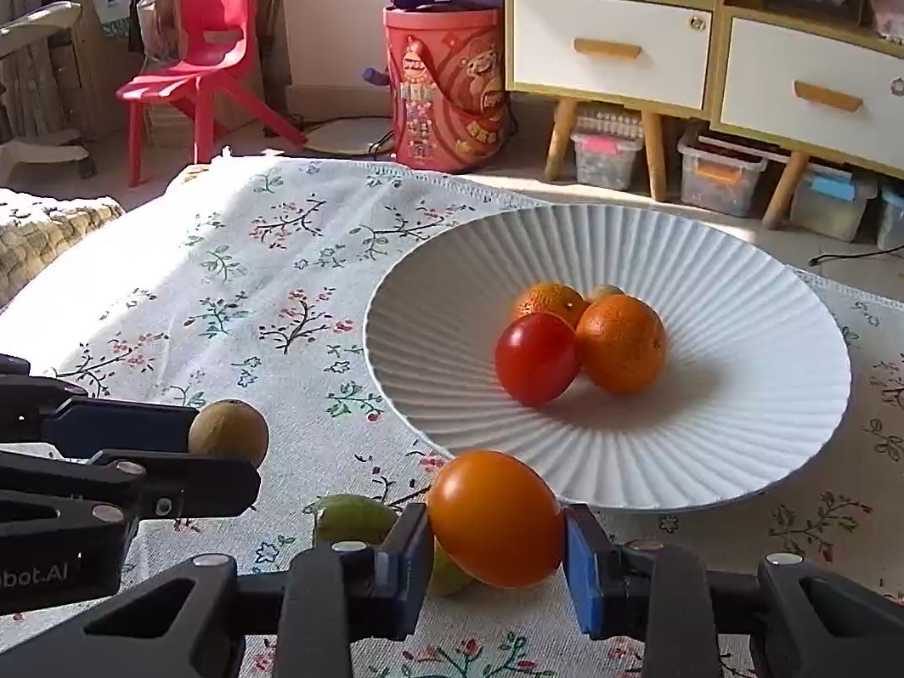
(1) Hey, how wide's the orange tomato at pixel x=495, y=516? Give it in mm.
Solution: Roughly 34 mm.
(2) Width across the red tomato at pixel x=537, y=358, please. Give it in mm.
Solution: Roughly 36 mm.
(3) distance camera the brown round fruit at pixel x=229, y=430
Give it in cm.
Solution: Roughly 17.2 cm.
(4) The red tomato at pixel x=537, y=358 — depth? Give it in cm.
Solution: Roughly 24.8 cm.
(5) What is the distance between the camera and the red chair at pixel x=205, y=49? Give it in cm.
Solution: Roughly 128.2 cm.
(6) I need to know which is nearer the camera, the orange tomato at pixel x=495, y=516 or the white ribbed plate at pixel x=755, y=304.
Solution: The orange tomato.
